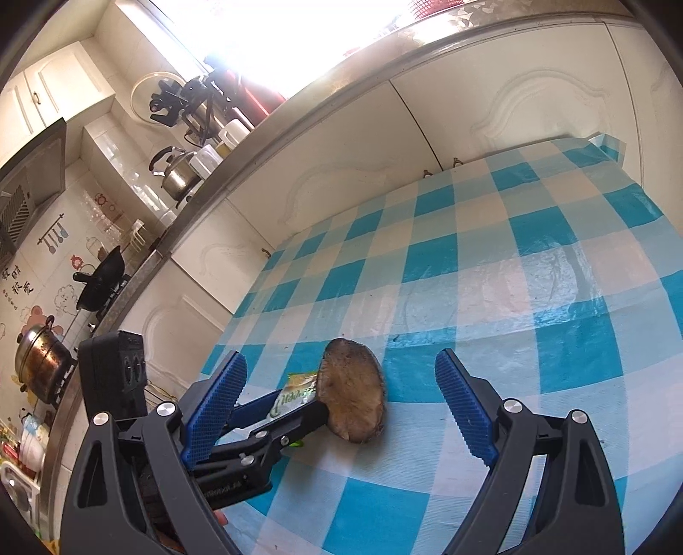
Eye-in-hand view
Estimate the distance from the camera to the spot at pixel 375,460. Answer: Approximately 136mm
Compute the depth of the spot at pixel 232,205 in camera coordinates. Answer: Approximately 524mm
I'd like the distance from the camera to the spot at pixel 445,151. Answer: Approximately 340mm
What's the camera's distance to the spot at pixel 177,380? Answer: Approximately 682mm
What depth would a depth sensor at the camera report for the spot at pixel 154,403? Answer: Approximately 584mm
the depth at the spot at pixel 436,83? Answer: Approximately 265mm
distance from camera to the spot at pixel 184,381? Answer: Approximately 700mm
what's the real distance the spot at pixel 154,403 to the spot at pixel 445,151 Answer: Approximately 952mm
